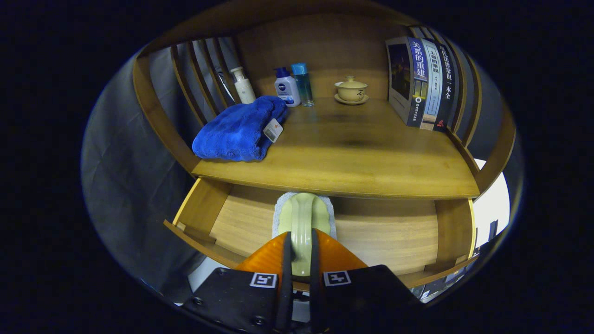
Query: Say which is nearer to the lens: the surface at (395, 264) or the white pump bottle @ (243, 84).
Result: surface at (395, 264)
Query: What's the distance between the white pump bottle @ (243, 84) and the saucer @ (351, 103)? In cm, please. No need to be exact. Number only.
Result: 30
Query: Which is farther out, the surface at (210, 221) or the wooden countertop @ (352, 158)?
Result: surface at (210, 221)
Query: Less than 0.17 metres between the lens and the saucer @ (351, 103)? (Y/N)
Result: N
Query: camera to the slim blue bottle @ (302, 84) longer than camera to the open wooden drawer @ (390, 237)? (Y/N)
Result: Y
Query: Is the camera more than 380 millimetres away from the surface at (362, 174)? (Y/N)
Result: N
